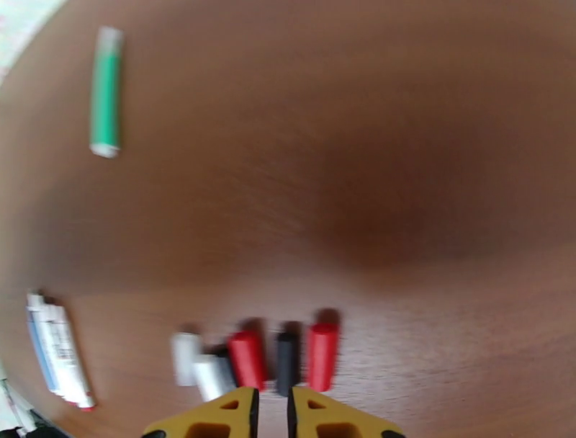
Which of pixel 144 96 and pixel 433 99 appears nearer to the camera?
pixel 433 99

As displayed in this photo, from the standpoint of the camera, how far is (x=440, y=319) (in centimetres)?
14.9

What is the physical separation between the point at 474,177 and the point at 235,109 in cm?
14.7

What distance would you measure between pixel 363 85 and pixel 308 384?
180 mm

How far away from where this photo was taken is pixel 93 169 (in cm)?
22.0

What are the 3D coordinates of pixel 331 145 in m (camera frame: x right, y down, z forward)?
(0.028, -0.053, 0.160)

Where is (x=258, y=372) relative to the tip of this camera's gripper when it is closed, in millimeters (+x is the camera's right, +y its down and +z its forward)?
(-15, 30, 83)

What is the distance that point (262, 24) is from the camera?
0.164 m

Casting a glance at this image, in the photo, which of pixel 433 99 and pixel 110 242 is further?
pixel 110 242

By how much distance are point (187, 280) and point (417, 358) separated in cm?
15.4

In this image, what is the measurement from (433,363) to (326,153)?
5.39 inches

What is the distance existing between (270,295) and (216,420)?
0.369ft

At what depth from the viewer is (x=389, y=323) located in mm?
158

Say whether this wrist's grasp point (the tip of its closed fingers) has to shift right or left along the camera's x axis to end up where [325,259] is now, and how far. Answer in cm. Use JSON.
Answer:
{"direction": "right", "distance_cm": 2.3}

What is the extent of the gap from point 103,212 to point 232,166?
126 mm

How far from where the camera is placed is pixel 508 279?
134mm

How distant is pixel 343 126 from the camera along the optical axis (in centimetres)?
15.7

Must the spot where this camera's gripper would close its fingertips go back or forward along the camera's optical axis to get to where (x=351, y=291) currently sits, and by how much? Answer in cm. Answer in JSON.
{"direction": "forward", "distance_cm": 7.4}

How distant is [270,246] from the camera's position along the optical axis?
17.6cm

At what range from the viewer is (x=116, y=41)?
0.644 ft

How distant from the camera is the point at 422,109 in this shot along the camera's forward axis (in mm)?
142

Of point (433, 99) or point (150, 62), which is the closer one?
point (433, 99)

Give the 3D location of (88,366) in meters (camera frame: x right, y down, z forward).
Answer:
(-0.204, 0.132, 0.251)

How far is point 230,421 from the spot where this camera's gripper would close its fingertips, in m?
0.027

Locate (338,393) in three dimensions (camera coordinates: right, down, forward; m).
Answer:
(0.036, 0.095, 0.171)
